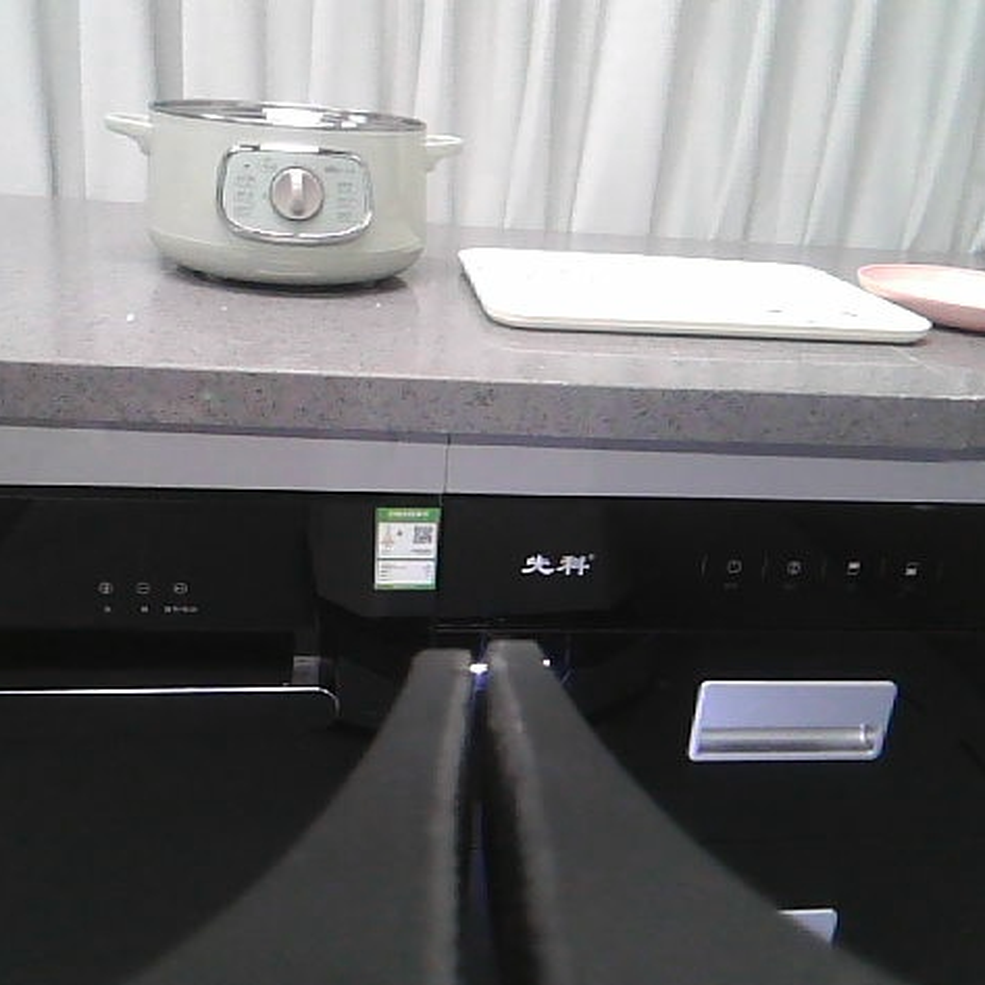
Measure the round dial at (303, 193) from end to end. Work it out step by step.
Real size ≈ 4.1 cm
Edge pixels: (269, 193), (323, 193)
Apparent size = 323 - 269 = 54 px
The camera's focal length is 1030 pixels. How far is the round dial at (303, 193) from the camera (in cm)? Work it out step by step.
Distance from the camera = focal length · real size / apparent size = 1030 · 4.1 / 54 = 78.2 cm
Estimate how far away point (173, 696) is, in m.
0.713
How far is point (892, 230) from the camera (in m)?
1.333
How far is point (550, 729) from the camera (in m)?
0.095
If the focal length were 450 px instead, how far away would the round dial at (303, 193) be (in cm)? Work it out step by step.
Distance from the camera = focal length · real size / apparent size = 450 · 4.1 / 54 = 34.2 cm
